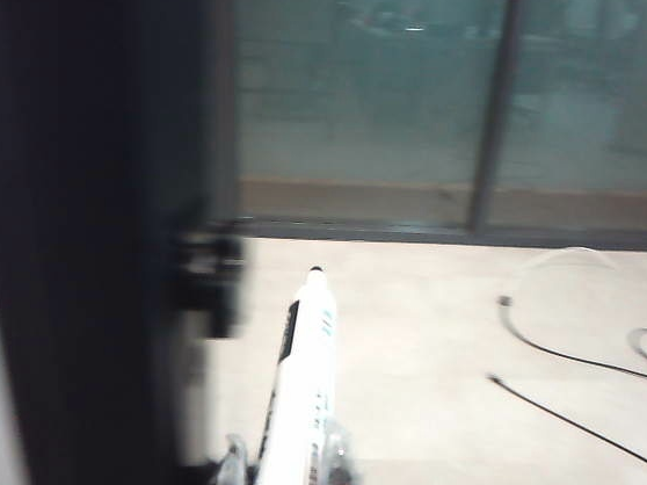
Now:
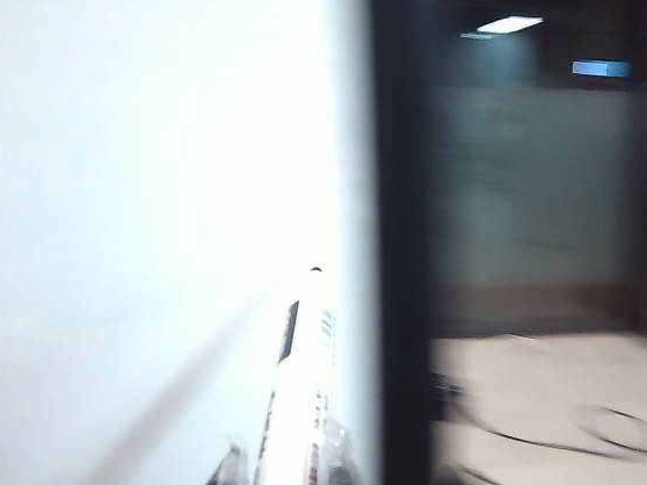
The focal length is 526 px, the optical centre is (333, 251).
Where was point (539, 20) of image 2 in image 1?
out of view
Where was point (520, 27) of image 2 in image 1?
out of view
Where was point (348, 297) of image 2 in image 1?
out of view
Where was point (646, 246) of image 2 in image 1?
out of view
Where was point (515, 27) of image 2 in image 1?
out of view
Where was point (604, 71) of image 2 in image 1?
out of view
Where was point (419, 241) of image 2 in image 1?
out of view
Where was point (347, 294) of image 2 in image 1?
out of view
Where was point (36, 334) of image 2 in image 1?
out of view
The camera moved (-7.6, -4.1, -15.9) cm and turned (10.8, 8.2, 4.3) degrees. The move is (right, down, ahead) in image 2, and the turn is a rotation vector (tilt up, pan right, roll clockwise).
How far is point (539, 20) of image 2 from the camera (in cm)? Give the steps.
In image 1: out of view, so can't triangulate
Depth ≈ 237.5 cm
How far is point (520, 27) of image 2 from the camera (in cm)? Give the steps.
In image 1: out of view, so can't triangulate
Depth ≈ 237.6 cm
